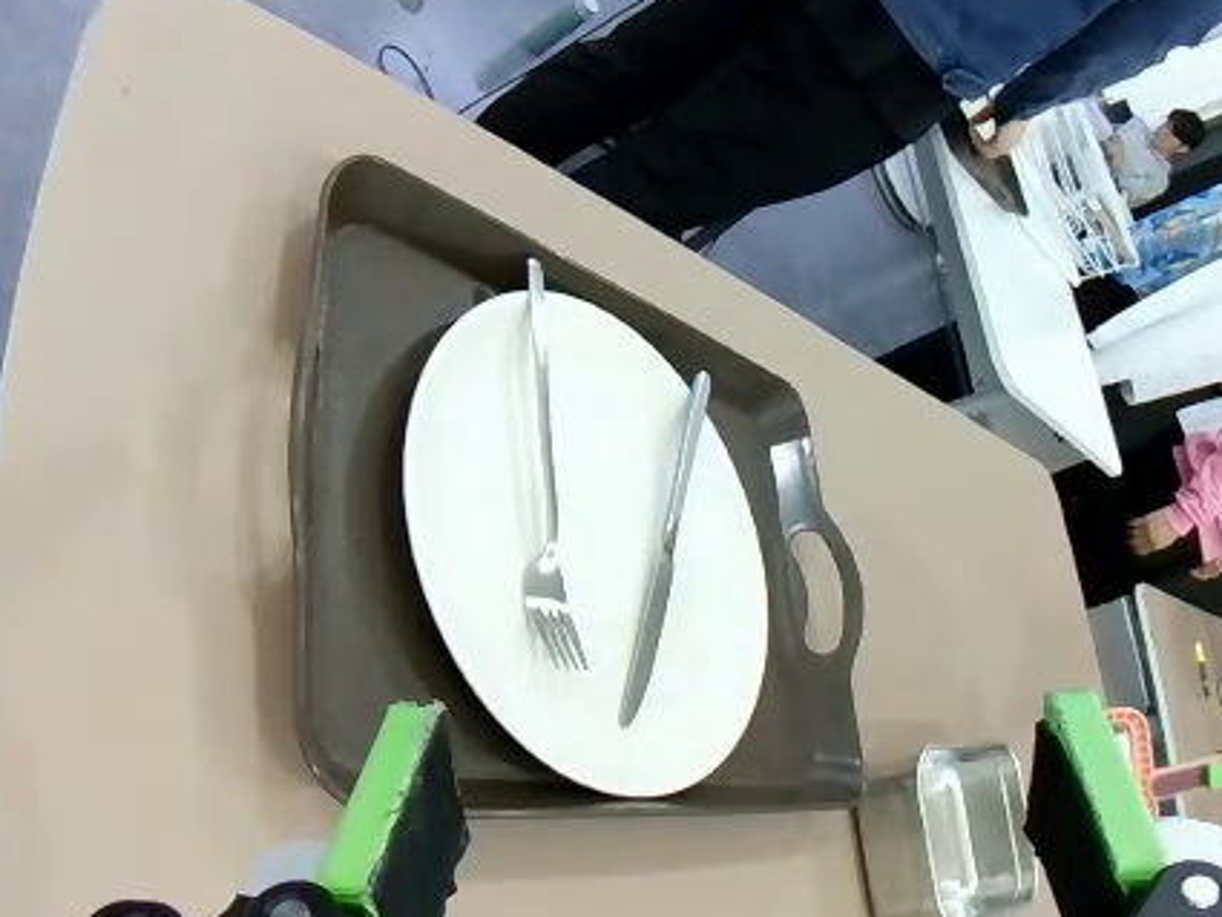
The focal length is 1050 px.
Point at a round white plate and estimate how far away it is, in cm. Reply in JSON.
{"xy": [622, 398], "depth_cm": 56.1}
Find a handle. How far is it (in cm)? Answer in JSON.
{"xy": [697, 389], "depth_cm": 60.3}
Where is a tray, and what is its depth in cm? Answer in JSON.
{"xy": [403, 260], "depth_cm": 47.4}
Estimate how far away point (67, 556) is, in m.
0.299
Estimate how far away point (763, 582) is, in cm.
60.3
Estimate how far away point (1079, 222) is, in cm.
193.1
